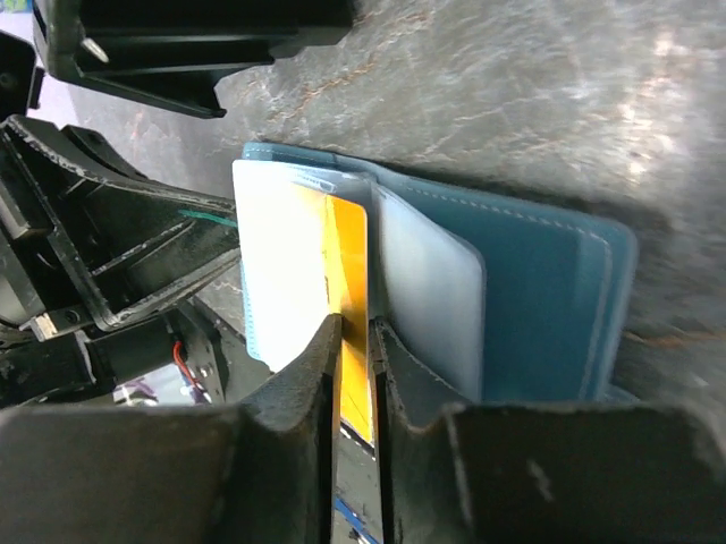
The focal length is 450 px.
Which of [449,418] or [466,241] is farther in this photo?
[466,241]

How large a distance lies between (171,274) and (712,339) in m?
0.191

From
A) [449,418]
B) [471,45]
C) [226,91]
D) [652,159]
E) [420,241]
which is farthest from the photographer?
[226,91]

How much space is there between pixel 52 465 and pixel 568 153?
100 mm

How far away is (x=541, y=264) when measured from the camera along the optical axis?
0.104 metres

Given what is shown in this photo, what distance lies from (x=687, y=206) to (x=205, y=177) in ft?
0.772

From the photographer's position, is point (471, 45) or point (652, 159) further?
point (471, 45)

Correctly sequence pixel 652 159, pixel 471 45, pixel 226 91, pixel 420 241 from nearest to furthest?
pixel 652 159 < pixel 471 45 < pixel 420 241 < pixel 226 91

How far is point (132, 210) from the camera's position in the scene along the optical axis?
0.197 m

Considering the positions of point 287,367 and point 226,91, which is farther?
point 226,91

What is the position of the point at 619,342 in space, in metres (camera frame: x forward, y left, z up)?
(0.099, -0.058, -0.016)

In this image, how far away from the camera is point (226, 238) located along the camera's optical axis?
0.194 m

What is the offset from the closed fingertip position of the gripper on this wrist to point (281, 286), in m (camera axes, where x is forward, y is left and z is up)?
(0.034, 0.030, 0.012)

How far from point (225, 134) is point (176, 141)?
0.248ft

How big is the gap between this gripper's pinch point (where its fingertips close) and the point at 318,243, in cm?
3.1

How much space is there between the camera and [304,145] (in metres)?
0.170

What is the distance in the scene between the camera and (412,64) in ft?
0.390

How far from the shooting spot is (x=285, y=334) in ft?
0.635

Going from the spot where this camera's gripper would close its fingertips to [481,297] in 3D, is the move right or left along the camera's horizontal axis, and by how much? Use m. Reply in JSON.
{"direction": "right", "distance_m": 0.032}

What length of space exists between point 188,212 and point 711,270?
0.596 feet

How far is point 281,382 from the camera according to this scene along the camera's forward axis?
91 millimetres

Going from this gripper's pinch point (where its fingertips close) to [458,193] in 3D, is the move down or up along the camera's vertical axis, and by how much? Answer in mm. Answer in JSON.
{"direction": "up", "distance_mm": 39}

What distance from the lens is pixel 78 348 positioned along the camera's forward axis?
33.1 cm

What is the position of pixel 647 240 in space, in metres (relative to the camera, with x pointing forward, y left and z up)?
(0.088, -0.057, 0.007)

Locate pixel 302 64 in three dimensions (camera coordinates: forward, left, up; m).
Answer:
(0.155, 0.021, 0.074)

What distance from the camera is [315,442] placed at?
6.8 cm

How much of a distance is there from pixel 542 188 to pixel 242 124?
0.484ft
